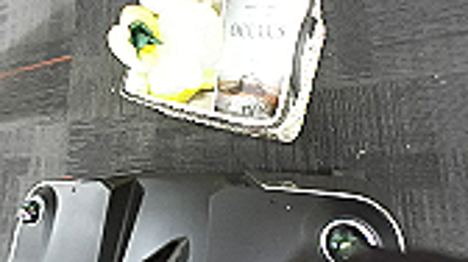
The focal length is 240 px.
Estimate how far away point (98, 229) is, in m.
0.412
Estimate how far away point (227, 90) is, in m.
0.570
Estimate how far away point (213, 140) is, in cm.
65.5
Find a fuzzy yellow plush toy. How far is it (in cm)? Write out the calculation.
Location: (165, 40)
Edges: (112, 51), (218, 51)
Apparent size = 218 − 112 = 106 px
True size ≈ 21.8 cm
Depth = focal length × true size ÷ apparent size = 240 × 21.8 ÷ 106 = 49.4 cm
